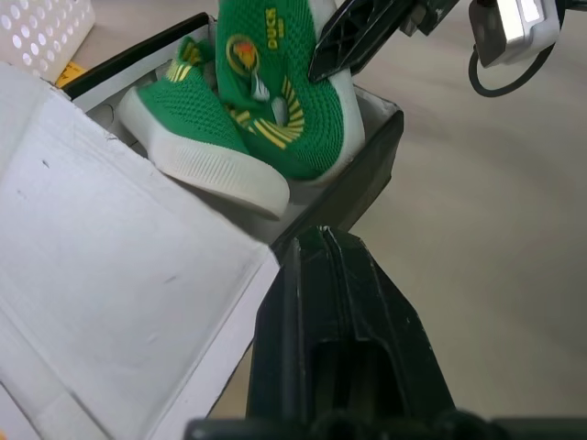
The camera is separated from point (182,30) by twenty-one centimetres.
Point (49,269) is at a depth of seventeen centimetres.
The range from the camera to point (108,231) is sixteen centimetres.
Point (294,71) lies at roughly eighteen centimetres from the camera.
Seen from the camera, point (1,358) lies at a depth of sixteen centimetres.
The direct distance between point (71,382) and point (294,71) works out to eighteen centimetres.
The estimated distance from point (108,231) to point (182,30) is thirteen centimetres.
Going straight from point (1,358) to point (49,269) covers four centimetres.
